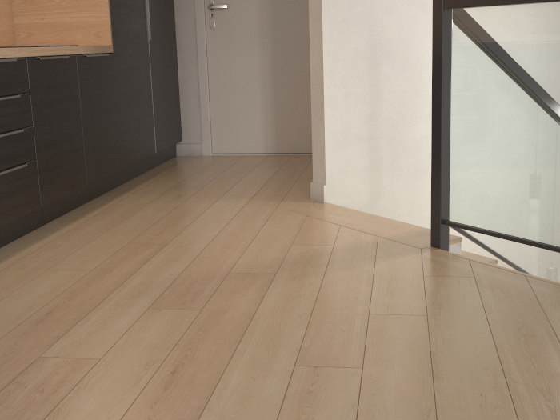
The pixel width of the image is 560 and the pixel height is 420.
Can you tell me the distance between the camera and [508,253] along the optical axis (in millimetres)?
3188

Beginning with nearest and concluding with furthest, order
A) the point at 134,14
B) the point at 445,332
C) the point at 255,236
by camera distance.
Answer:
1. the point at 445,332
2. the point at 255,236
3. the point at 134,14

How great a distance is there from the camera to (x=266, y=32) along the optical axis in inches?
204

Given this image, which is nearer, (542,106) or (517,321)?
(517,321)

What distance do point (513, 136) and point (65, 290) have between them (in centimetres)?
169

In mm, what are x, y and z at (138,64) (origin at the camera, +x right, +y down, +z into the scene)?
(-908, -933, 4540)

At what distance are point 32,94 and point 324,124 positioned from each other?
1.42 metres

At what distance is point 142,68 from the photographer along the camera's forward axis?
4.63 meters

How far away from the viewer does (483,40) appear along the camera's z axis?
8.37 feet

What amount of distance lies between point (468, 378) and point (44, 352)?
117cm

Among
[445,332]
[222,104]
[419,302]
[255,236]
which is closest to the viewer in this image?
[445,332]

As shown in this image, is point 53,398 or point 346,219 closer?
point 53,398

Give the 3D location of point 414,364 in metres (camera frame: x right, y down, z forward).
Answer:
(0.36, 0.41, 1.88)

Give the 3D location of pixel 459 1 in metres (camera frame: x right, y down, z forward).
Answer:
(0.67, -0.78, 2.58)

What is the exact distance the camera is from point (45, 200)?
11.2 feet

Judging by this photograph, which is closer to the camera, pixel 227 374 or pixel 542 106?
pixel 227 374

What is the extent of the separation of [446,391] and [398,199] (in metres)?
2.41

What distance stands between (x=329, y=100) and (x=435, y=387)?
7.06ft

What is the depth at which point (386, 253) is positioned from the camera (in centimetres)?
285

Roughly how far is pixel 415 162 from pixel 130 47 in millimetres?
1897

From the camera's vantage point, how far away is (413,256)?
279 cm

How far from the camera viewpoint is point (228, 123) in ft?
17.7

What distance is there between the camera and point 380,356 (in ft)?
6.35
